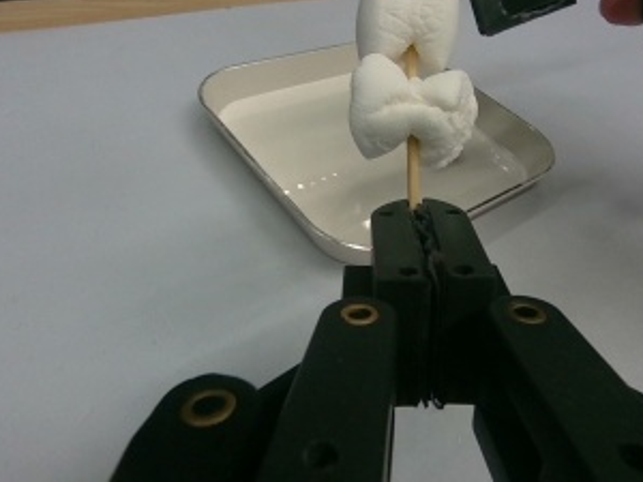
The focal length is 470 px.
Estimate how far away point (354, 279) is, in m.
0.090
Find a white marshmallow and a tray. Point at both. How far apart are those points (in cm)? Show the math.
White marshmallow: pixel (410, 5), depth ≈ 13.6 cm
Tray: pixel (275, 101), depth ≈ 27.0 cm
Offset across the image ≈ 6.7 cm
Depth offset = 27.0 - 13.6 = 13.4 cm
Straight-line distance = sqrt(offset across the image^2 + depth offset^2) = sqrt(6.7^2 + 13.4^2) = 15.0 cm
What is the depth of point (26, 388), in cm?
14.4
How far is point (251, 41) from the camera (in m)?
0.321
